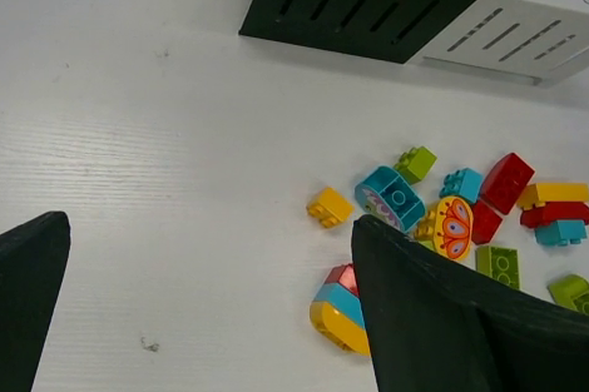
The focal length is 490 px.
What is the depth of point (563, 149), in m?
0.55
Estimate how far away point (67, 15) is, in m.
0.48
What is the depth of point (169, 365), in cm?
40.9
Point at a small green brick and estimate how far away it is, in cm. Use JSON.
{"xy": [417, 160], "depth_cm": 47.1}
